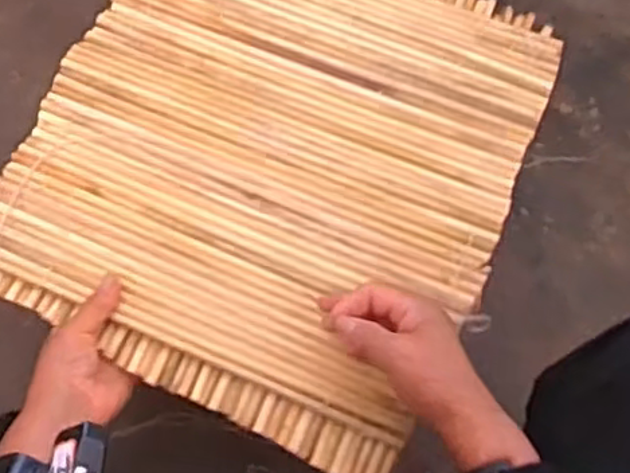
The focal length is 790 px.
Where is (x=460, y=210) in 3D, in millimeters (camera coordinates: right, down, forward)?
(123, -24, 692)

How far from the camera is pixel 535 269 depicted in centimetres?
96.5

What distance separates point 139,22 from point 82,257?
23.8cm

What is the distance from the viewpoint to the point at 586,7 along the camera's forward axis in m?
1.12

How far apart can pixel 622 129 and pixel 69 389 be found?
831 mm

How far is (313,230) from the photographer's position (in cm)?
66.8

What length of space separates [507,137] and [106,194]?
35.6 cm

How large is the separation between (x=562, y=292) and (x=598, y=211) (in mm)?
130

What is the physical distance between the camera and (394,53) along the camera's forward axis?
0.74 m

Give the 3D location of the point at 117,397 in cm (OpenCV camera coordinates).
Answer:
(-15.3, 12.1, 61.1)

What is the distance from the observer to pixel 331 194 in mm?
684

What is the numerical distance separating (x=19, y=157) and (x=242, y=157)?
194mm

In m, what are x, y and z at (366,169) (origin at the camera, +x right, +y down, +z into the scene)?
(0.043, -0.060, 0.694)

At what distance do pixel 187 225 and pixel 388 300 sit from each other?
19.4 cm

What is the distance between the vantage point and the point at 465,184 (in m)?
0.70

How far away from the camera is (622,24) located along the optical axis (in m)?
1.13

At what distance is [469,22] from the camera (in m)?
0.76

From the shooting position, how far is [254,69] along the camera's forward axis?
721 mm
